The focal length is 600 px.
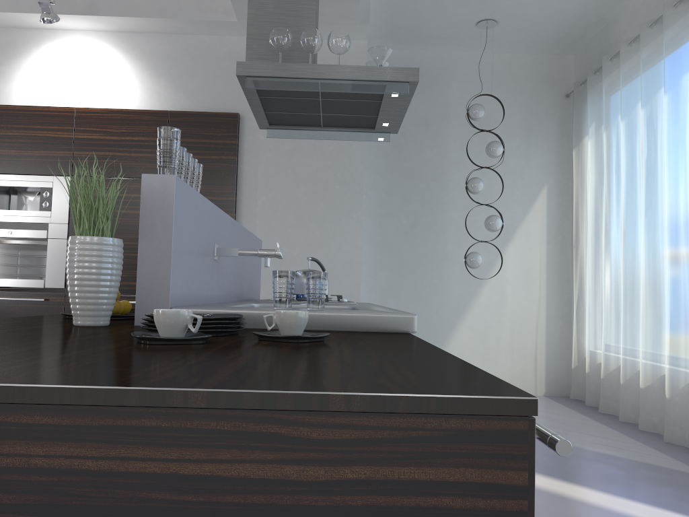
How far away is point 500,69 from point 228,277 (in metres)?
4.56

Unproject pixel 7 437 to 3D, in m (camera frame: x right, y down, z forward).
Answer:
(-0.37, 0.20, 0.65)

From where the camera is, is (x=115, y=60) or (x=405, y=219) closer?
(x=115, y=60)

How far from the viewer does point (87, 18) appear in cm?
499

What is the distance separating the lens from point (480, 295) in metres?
6.04

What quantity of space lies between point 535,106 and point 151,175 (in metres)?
5.26

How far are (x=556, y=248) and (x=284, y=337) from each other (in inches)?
209

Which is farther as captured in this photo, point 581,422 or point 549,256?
point 549,256

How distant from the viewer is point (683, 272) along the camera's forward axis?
13.3 feet

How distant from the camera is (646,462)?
3611 mm

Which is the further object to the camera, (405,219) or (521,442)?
(405,219)

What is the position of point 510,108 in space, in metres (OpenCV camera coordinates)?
(1.71, -1.55, 6.16)

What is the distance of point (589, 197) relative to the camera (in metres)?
5.51

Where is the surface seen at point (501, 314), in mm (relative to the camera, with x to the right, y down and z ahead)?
(1589, 561, 6035)

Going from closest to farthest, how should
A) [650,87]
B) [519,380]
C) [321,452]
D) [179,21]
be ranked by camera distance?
[321,452] < [650,87] < [179,21] < [519,380]

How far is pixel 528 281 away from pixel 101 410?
581cm

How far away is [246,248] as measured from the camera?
3.25 m

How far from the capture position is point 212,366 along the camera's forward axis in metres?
0.85

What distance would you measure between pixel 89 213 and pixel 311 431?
125 centimetres

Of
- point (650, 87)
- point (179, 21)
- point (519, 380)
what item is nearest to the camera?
point (650, 87)

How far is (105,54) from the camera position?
5226mm

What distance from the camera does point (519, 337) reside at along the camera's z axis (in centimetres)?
602

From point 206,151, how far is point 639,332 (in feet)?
12.5
